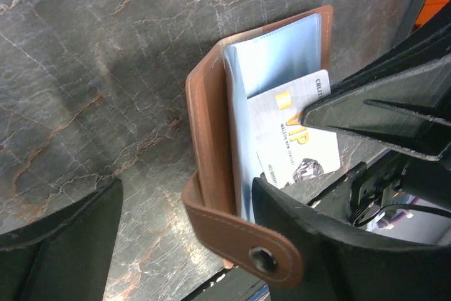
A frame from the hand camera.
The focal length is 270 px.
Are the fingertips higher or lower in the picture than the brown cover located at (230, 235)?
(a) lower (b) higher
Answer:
b
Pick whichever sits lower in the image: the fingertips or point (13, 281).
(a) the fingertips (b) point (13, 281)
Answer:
b
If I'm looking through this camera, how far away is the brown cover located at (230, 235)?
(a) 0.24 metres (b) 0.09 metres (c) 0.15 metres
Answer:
b
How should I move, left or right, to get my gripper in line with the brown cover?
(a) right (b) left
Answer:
a
